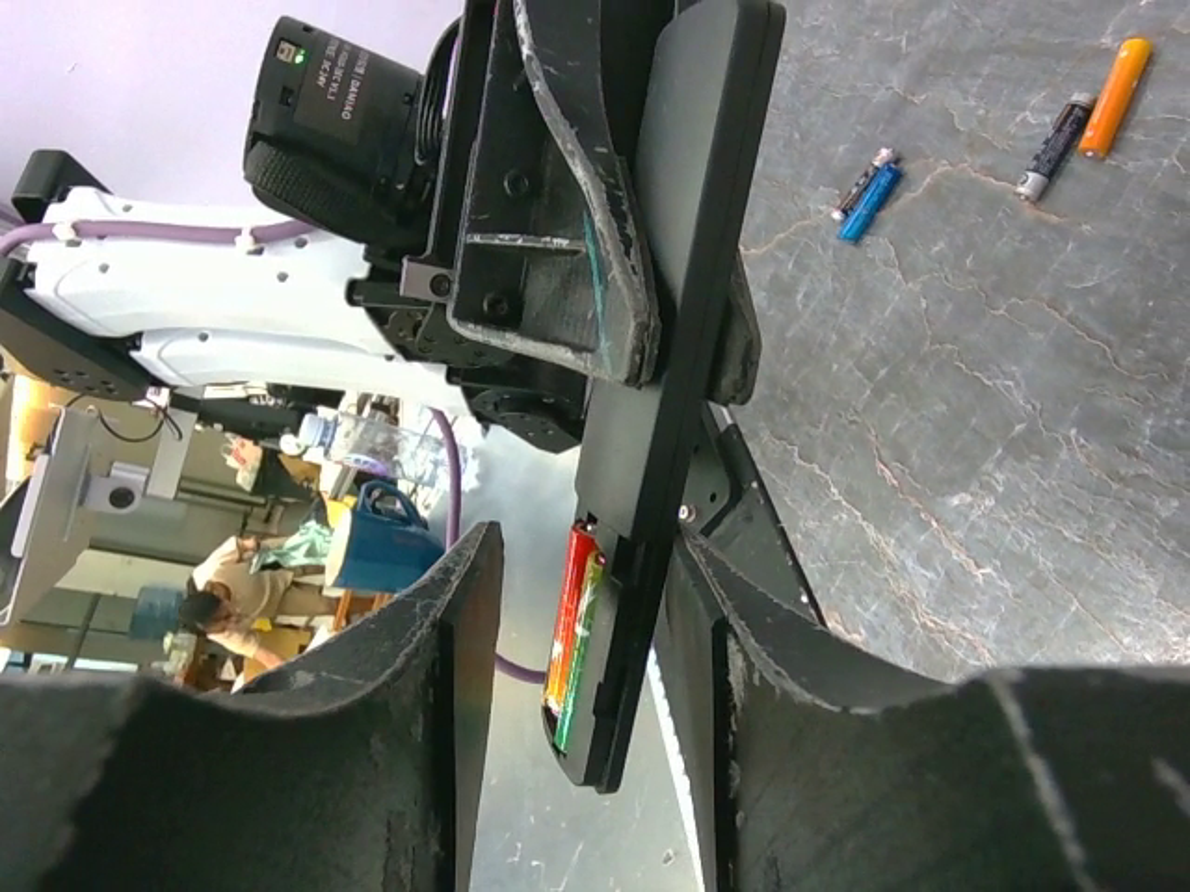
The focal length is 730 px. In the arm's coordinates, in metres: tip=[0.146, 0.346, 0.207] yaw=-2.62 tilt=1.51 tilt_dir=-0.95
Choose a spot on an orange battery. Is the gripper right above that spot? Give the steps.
Orange battery: pixel (581, 547)
Spot straight below the gripper: (587, 537)
Gap right in the picture: about -0.003 m
Gap up in the picture: about -0.001 m
Picture right, in the arm's axes = (cos(yaw), sin(yaw)) = (cos(-2.62), sin(-2.62)) = (-0.867, -0.498)
Picture up, in the arm's axes = (-sin(yaw), cos(yaw)) = (0.498, -0.867)
Move = gap right * picture right + gap up * picture up = -0.003 * (-0.867, -0.498) + (-0.001) * (0.498, -0.867) = (0.002, 0.002) m
Goal = tip + move = (0.146, 0.346) + (0.002, 0.002) = (0.148, 0.348) m
Length of the move = sqrt(0.002^2 + 0.002^2) = 0.003 m
Lined up (within 0.02 m)? 0.003 < 0.02, so yes
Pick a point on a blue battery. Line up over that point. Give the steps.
Blue battery: pixel (885, 177)
Spot straight below the gripper: (587, 537)
Gap right in the picture: about 0.000 m
Gap up in the picture: about 0.250 m
Picture right, in the arm's axes = (cos(yaw), sin(yaw)) = (cos(-2.62), sin(-2.62)) = (-0.867, -0.498)
Picture up, in the arm's axes = (-sin(yaw), cos(yaw)) = (0.498, -0.867)
Move = gap right * picture right + gap up * picture up = 0.000 * (-0.867, -0.498) + 0.250 * (0.498, -0.867) = (0.124, -0.217) m
Goal = tip + move = (0.146, 0.346) + (0.124, -0.217) = (0.270, 0.129) m
Length of the move = sqrt(0.124^2 + (-0.217)^2) = 0.250 m
Already lined up (within 0.02 m)? 0.250 >= 0.02, so no
